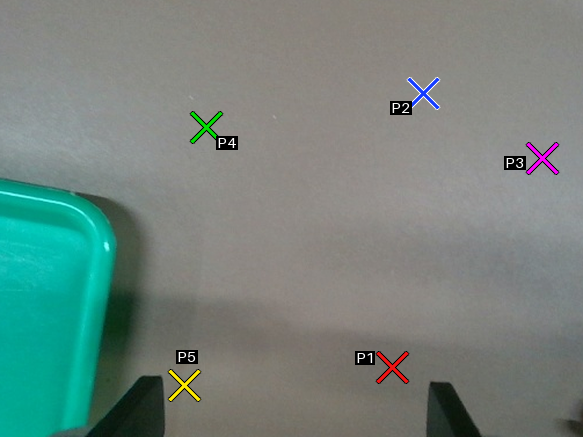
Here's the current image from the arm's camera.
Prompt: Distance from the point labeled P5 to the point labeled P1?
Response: 126 mm

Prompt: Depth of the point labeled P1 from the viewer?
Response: 270 mm

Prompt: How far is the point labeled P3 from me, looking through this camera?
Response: 267 mm

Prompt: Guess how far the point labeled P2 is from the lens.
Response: 266 mm

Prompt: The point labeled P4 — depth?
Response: 265 mm

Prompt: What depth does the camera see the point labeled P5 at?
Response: 269 mm

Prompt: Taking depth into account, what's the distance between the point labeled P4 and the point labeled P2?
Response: 130 mm

